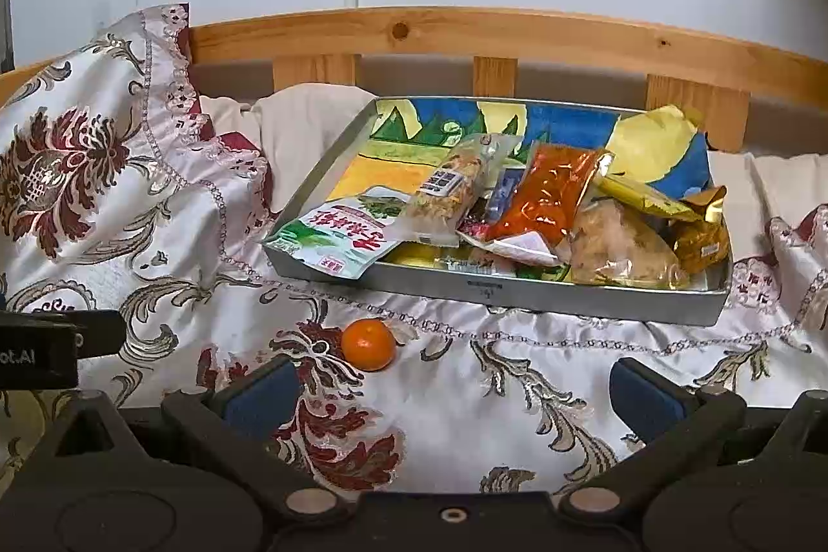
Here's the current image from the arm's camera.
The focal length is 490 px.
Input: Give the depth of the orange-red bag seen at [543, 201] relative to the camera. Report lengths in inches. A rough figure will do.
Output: around 14 in
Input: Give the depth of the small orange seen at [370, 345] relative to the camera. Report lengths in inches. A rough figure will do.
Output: around 11 in
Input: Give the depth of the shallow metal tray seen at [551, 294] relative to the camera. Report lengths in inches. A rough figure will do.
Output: around 12 in
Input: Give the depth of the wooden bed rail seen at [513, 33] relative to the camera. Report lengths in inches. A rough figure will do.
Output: around 18 in
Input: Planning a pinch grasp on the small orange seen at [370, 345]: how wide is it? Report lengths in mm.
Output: around 35 mm
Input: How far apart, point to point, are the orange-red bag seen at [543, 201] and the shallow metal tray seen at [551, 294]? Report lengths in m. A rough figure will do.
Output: around 0.07 m
